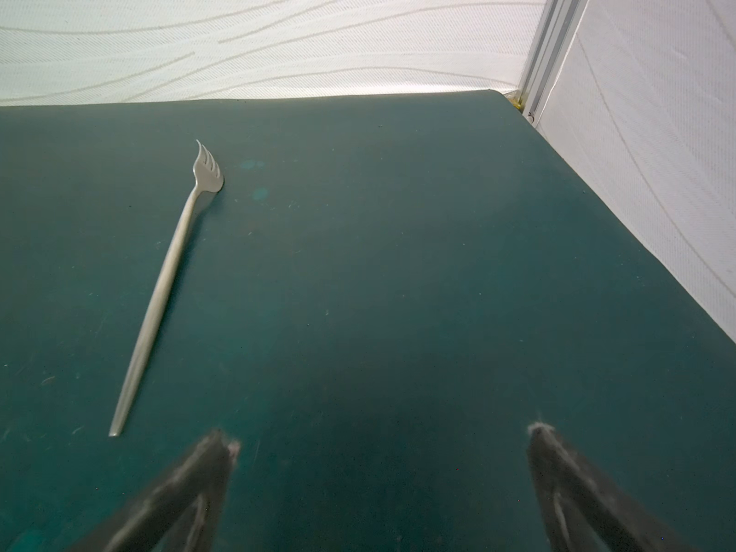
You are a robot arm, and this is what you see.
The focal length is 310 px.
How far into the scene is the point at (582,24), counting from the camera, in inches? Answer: 13.8 in
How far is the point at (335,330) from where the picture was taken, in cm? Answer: 19.6 cm
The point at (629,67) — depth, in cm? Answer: 30.3 cm
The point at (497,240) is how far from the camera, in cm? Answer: 25.3 cm
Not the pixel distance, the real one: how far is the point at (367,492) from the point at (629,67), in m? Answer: 0.416 m
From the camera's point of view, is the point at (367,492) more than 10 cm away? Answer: Yes
